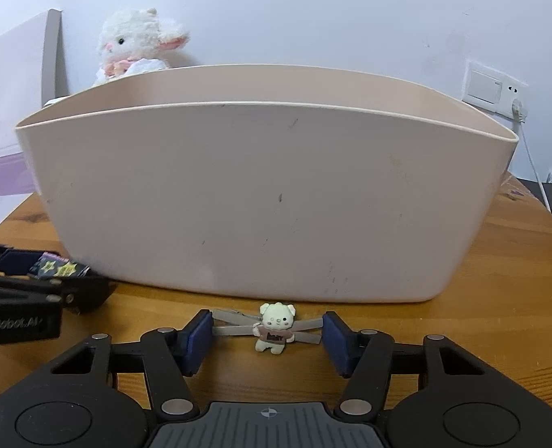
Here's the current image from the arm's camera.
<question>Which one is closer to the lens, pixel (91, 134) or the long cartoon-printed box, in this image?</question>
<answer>This image doesn't seem to have a long cartoon-printed box in it.</answer>
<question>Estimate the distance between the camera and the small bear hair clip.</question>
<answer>About 14.3 cm.</answer>
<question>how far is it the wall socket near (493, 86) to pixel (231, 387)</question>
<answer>Looks like 64.9 cm.</answer>
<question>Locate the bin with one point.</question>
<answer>(262, 200)</answer>
